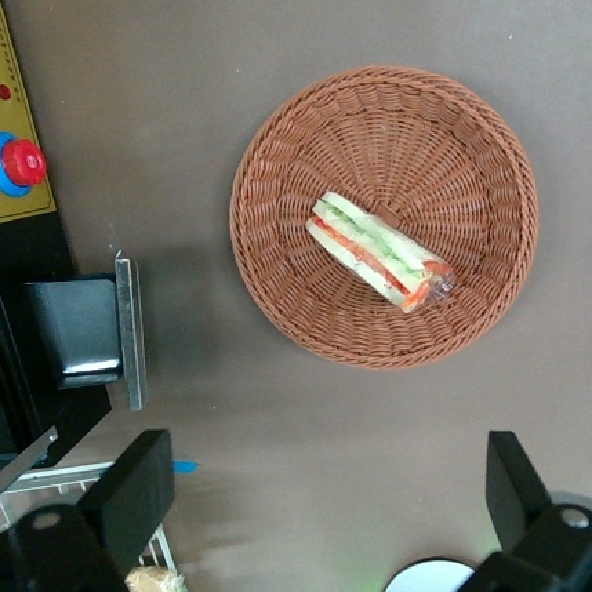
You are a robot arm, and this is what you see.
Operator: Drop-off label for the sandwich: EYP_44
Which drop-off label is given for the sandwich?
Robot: The drop-off label for the sandwich is EYP_44.
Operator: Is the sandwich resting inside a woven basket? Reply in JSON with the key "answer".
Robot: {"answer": "yes"}
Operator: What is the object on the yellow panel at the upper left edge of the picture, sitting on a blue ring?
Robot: It is a red knob or push button.
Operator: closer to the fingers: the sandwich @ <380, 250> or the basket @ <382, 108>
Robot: the sandwich
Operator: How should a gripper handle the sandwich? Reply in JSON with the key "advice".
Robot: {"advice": "Grip it gently around the middle so the bread is not crushed and the filling stays in."}
